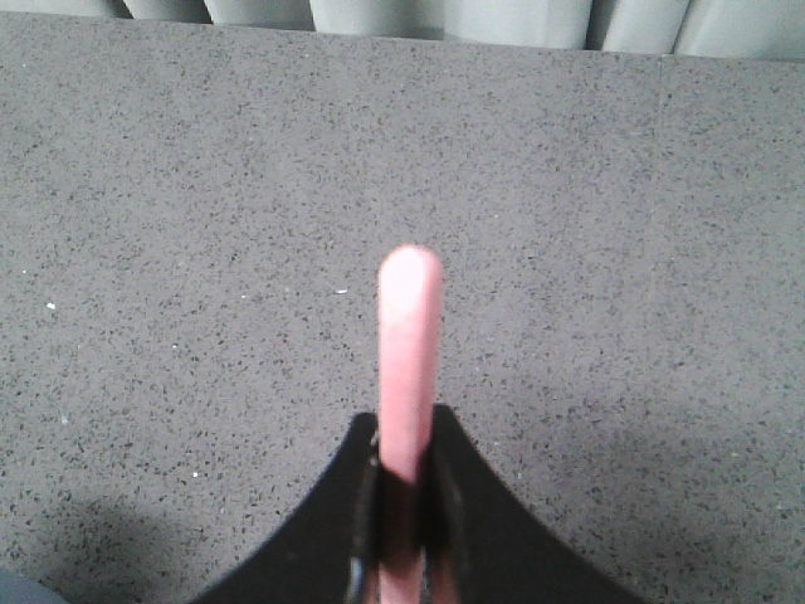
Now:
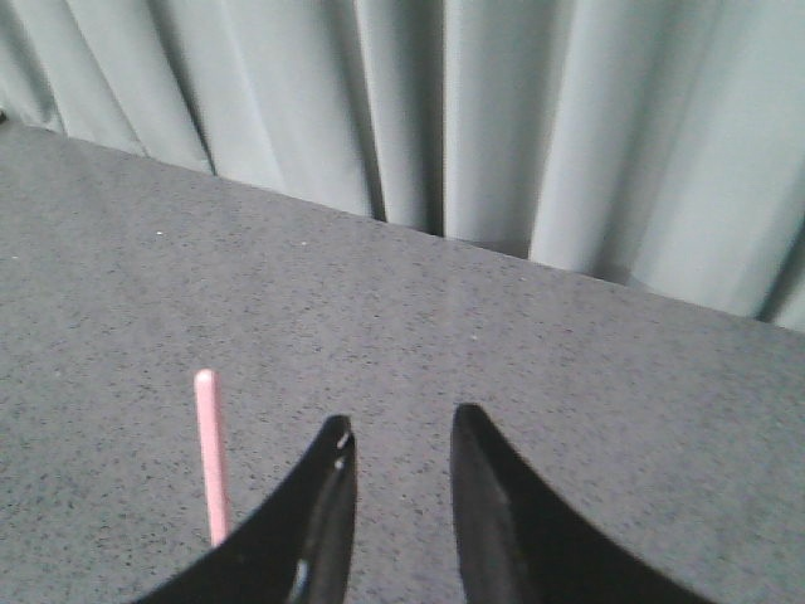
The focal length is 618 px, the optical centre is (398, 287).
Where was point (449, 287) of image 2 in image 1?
[215, 83]
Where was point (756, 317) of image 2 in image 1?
[582, 45]
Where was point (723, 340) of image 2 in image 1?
[543, 80]
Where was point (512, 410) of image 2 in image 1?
[300, 216]
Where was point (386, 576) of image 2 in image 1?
[154, 444]
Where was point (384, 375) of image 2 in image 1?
[138, 208]
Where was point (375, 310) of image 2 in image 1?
[121, 130]
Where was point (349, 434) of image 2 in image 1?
on the gripper
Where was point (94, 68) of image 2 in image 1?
out of view
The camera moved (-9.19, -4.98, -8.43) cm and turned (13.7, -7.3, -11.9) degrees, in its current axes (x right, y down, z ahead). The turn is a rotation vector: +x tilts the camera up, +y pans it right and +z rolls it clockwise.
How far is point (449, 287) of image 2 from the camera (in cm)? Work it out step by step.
Same point in image 1: (215, 83)
Lens distortion: small
With the camera's turn undone = (215, 83) rotated by (-13.7, 7.3, 11.9) degrees = (332, 217)
Disparity in x = 332 - 449 = -117 px
Pixels from centre = 332 - 398 = -66 px
Depth = (focal length × move right - pixels from centre × move ahead) / disparity = (618 × (-9.19) - (-66) × (-8.43)) / (-117) = (-5679.42 - 556.38) / (-117) = -6235.8 / (-117) = 53.3 cm
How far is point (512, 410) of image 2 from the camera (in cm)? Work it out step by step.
Same point in image 1: (300, 216)
Lens distortion: small
With the camera's turn undone = (300, 216) rotated by (-13.7, 7.3, 11.9) degrees = (381, 353)
Disparity in x = 381 - 512 = -131 px
Pixels from centre = 381 - 398 = -17 px
Depth = (focal length × move right - pixels from centre × move ahead) / disparity = (618 × (-9.19) - (-17) × (-8.43)) / (-131) = (-5679.42 - 143.31) / (-131) = -5822.73 / (-131) = 44.4 cm
